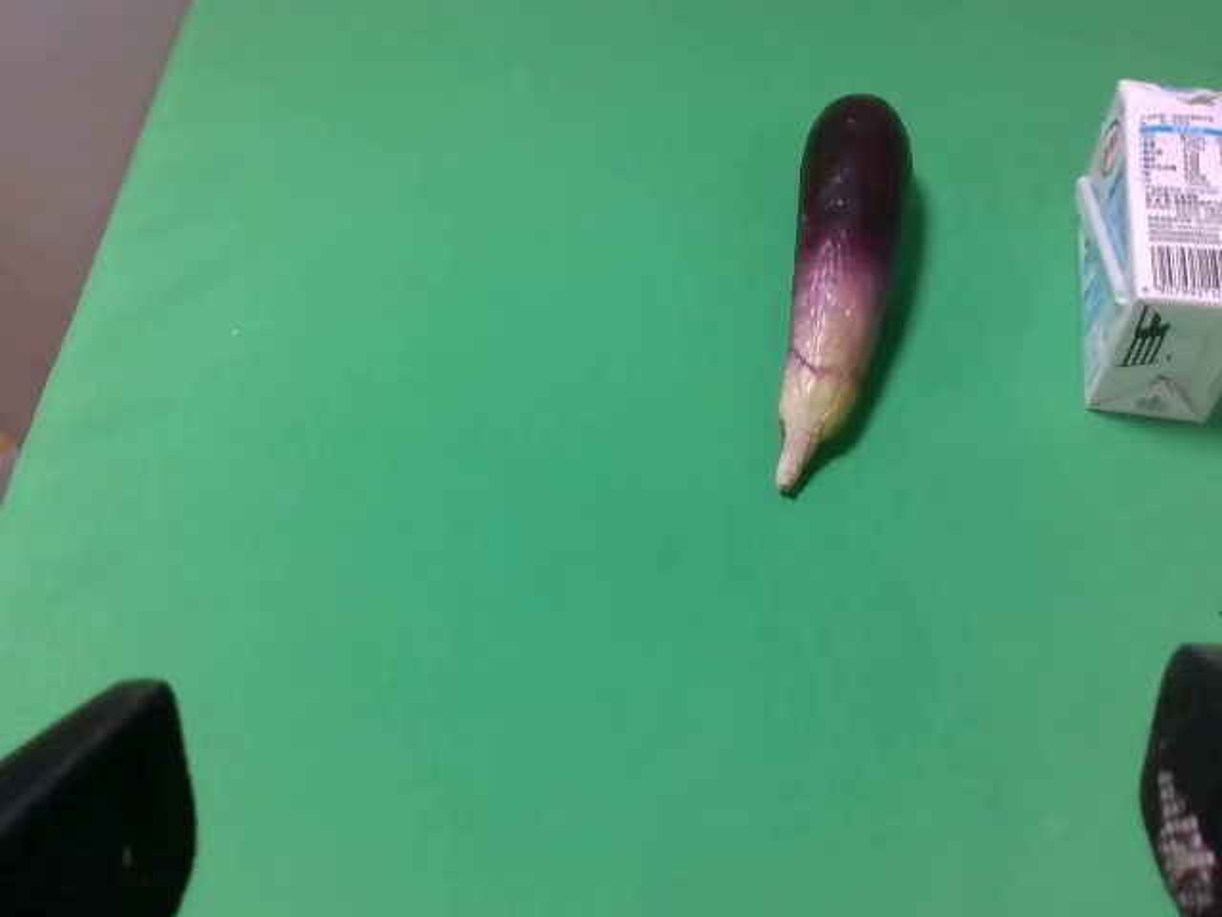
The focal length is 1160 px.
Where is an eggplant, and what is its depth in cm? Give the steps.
Position in the image: (844, 268)
Opposite edges: (793, 291), (884, 300)
Span in pixels = √((884 − 793)² + (300 − 291)²) = 91 px
True span ≈ 3.2 cm
Distance from the camera = focal length × true span ÷ span in pixels = 1160 × 3.2 ÷ 91 = 40.8 cm
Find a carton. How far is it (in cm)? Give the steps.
Position in the image: (1152, 249)
Opposite edges: (1149, 85), (1149, 417)
Span in pixels = 417 − 85 = 332 px
True span ≈ 11.6 cm
Distance from the camera = focal length × true span ÷ span in pixels = 1160 × 11.6 ÷ 332 = 40.5 cm
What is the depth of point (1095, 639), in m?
0.365
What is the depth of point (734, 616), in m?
0.376
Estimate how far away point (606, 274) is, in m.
0.459
